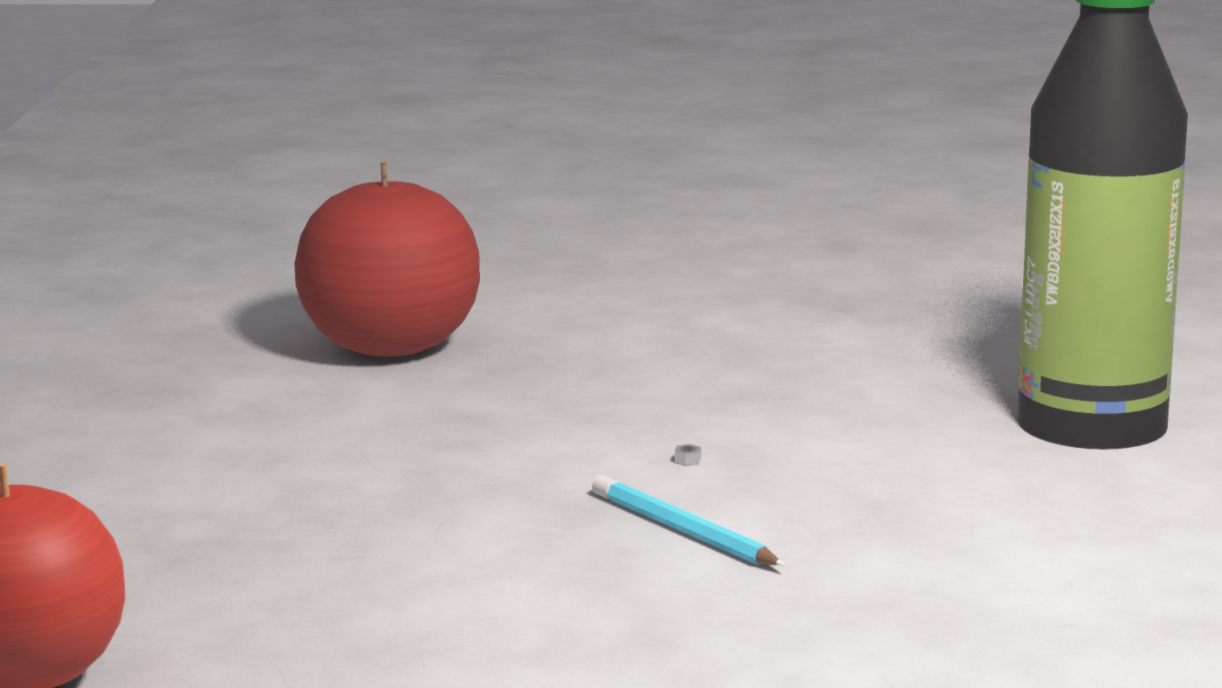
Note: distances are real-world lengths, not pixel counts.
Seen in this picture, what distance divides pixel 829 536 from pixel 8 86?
160.59 inches

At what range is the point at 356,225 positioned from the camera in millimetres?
1066

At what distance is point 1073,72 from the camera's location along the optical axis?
0.956m

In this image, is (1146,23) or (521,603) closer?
(521,603)

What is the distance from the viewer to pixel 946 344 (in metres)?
1.111

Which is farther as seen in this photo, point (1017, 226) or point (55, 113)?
point (55, 113)

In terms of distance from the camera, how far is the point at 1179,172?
0.966 metres

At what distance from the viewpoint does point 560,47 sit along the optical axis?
172.0 cm

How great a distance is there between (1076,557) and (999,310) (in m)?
0.285

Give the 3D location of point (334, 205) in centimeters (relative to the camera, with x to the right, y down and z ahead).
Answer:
(-11.8, -5.9, 108.0)

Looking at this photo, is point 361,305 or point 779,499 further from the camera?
point 361,305

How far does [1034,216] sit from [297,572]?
31.8 centimetres

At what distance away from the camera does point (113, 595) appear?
783 millimetres

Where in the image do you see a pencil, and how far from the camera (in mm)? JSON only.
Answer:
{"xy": [684, 521], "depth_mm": 908}

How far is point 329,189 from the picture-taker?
1372 mm

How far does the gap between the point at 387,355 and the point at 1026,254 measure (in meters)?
0.282

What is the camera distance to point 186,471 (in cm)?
97.5

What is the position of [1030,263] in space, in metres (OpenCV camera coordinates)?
(0.164, -0.032, 0.987)
